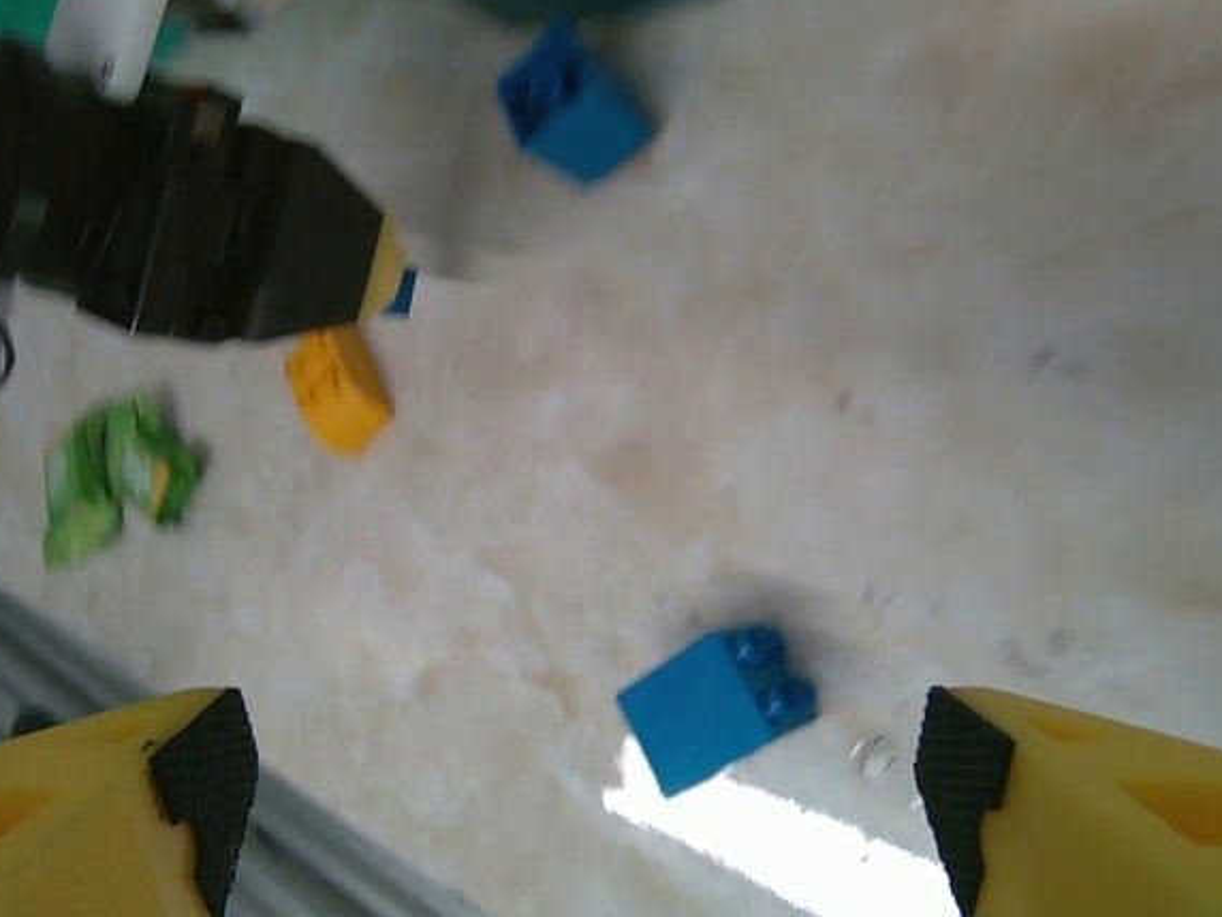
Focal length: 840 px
> Ignore everything else; how wide is the blue lego seen at [714, 704], in cm?
Maybe 3.0cm.
> Please tell me the depth of the blue lego seen at [714, 704] as seen from the camera. Answer in cm.
Close to 22.1cm.
> The blue lego seen at [714, 704] length, in cm?
4.6cm, roughly.
